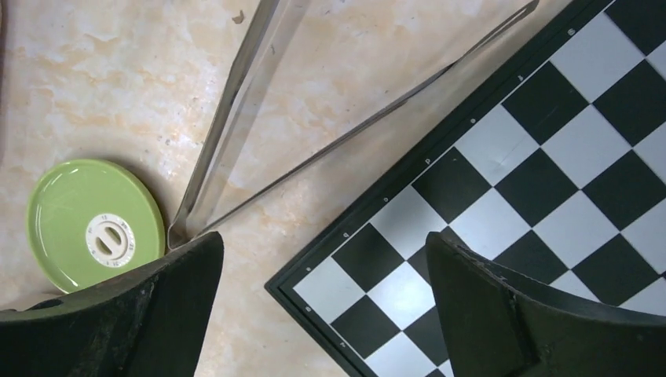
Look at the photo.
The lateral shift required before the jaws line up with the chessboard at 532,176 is 5 inches to the right.
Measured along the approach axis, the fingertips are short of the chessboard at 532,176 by 2 inches.
